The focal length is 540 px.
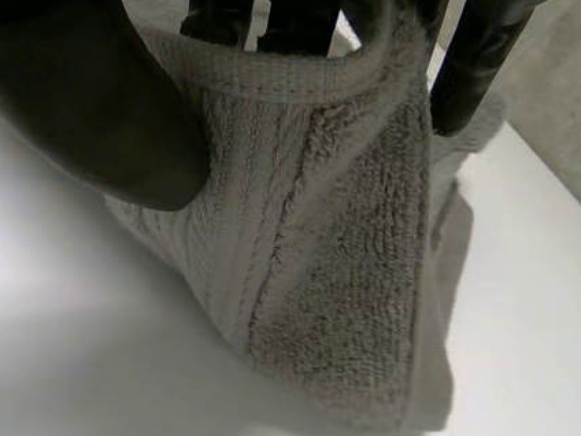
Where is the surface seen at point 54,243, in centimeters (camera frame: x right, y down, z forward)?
(-9.2, 1.0, 20.2)

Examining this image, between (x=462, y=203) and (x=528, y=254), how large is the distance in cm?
7.2

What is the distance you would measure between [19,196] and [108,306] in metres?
0.058

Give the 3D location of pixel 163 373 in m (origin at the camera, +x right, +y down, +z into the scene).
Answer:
(-0.047, 0.058, 0.195)

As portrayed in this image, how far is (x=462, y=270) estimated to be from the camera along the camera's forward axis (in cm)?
38.4

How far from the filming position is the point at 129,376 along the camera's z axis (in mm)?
187

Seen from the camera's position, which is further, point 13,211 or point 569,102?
point 569,102

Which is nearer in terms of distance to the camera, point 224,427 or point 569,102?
point 224,427

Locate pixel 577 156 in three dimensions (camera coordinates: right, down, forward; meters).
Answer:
(0.328, -0.069, 0.660)

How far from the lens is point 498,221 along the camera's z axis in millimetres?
472

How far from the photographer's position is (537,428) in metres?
0.320

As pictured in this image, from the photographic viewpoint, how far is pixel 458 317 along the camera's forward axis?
13.57 inches

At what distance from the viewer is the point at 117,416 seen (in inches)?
6.95

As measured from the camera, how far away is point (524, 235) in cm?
48.5

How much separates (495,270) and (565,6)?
41.9cm

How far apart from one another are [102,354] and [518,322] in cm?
29.8

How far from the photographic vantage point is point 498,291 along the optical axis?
15.53 inches

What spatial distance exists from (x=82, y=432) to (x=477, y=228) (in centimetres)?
35.2

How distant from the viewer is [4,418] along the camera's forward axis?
157 millimetres
